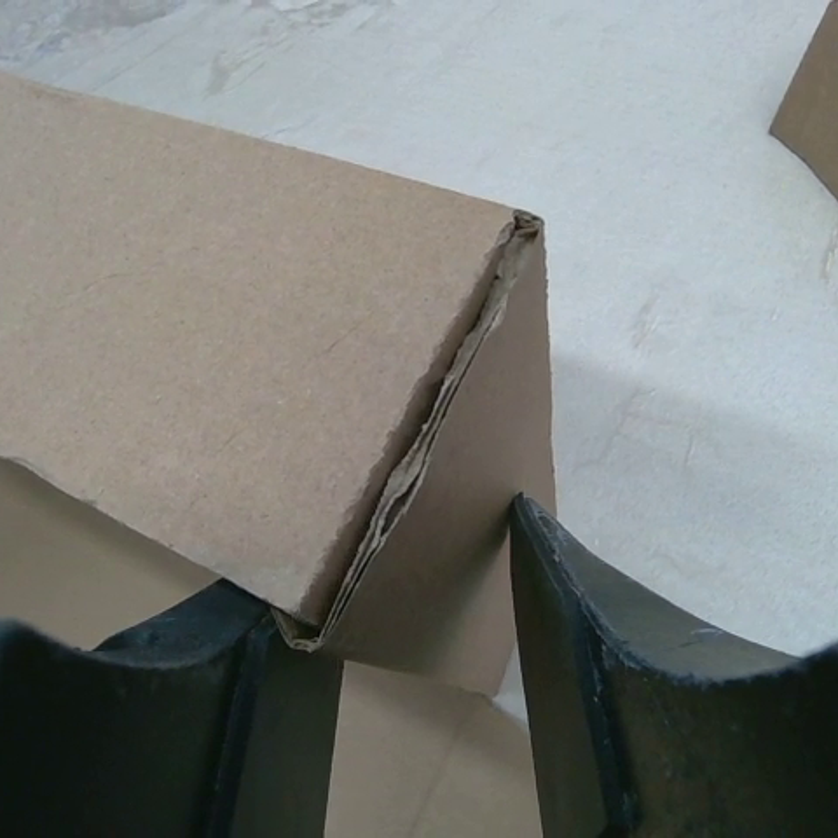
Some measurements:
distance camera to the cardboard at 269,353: 10.0 centimeters
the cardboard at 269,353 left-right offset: 2.3 centimeters to the left
